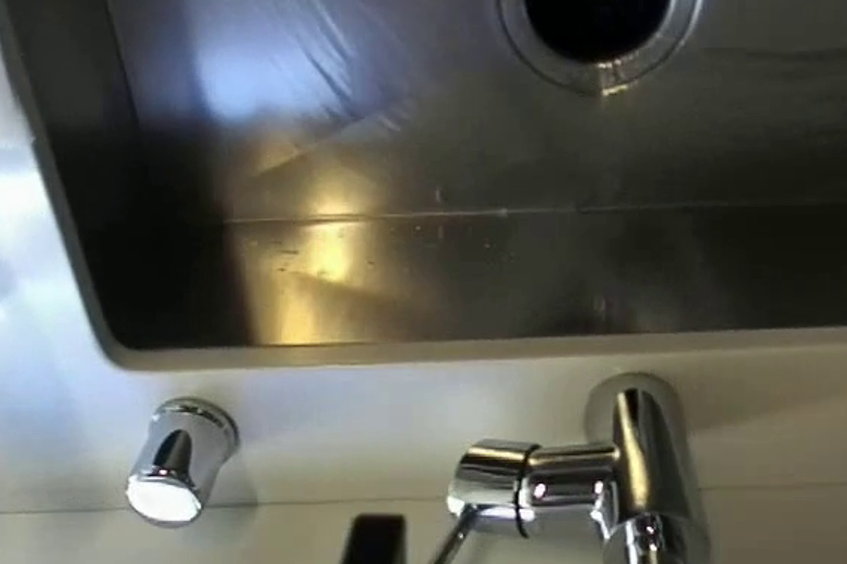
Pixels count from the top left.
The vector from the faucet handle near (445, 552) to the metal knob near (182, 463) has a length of 14.7 cm.
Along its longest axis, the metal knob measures 7.1 cm.
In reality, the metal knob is 4.1 cm wide.
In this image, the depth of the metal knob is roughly 56.4 cm.
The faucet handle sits 53.4 cm from the camera.
